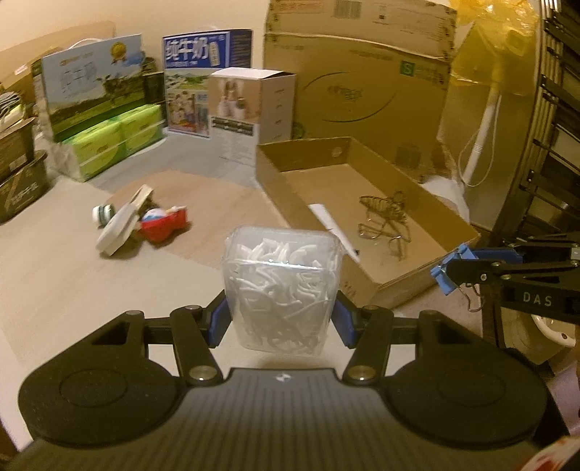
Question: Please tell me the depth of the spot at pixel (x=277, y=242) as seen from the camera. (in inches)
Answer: 4.8

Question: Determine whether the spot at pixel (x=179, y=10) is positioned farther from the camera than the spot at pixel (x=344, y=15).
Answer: yes

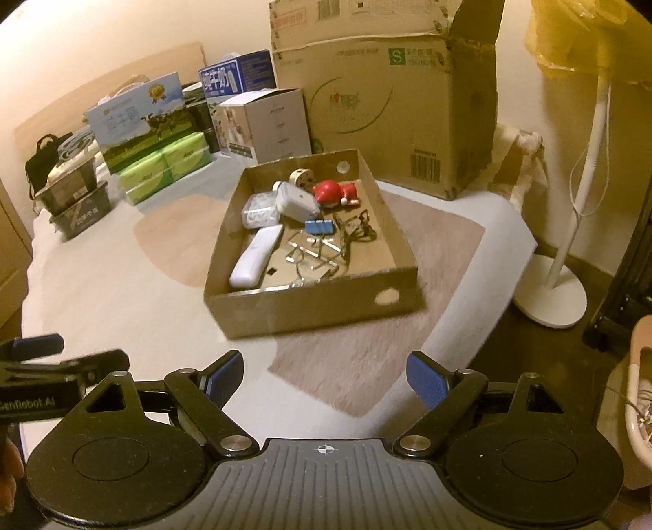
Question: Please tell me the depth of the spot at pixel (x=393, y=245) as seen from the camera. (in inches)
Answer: 14.3

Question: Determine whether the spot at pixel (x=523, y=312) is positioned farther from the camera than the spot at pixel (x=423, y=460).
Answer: yes

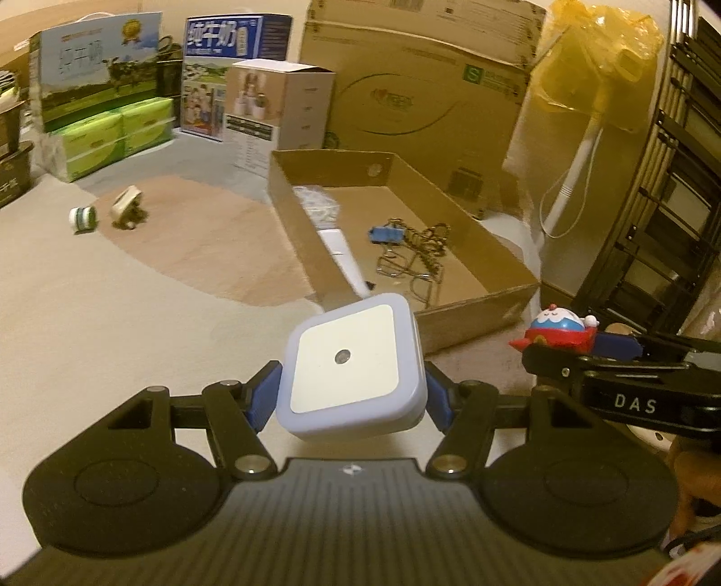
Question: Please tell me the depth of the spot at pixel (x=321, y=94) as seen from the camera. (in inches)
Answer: 19.5

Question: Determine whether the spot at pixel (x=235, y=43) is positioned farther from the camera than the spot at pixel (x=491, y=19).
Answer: yes

